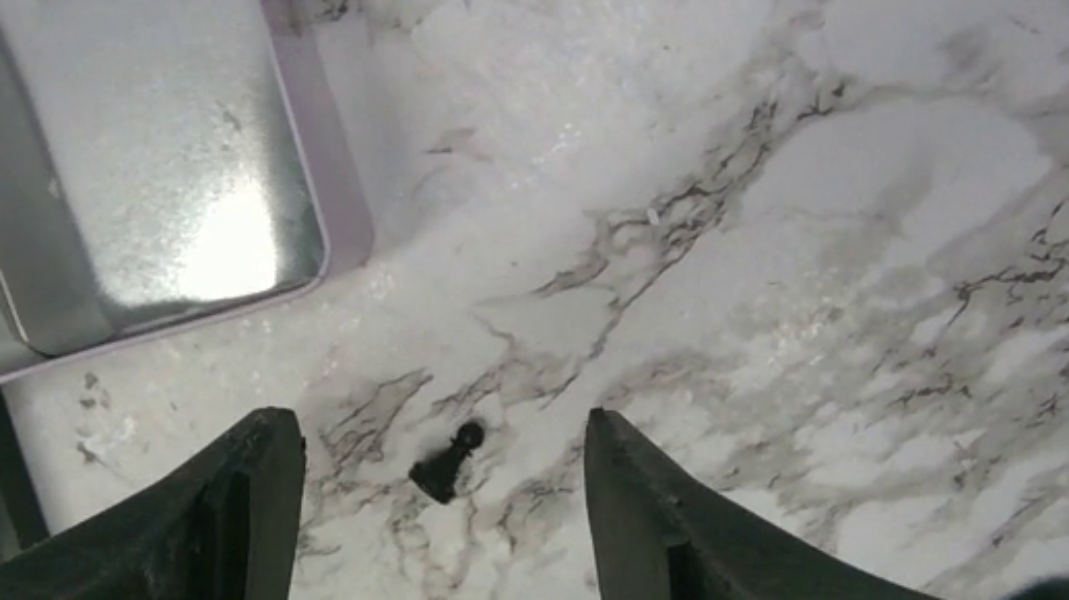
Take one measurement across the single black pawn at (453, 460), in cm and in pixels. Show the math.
Actual size ≈ 2.7 cm
Edge pixels: (423, 491), (484, 430)
Size in the image = sqrt((484 - 423)^2 + (491 - 430)^2) = 86 px
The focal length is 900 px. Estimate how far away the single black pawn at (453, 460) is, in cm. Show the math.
Distance from the camera = focal length * actual size / size in the image = 900 * 2.7 / 86 = 28.3 cm
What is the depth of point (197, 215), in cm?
26.1
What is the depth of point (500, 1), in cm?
24.6
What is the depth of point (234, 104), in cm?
25.4
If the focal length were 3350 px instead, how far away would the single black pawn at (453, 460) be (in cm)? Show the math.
Distance from the camera = focal length * actual size / size in the image = 3350 * 2.7 / 86 = 105.2 cm
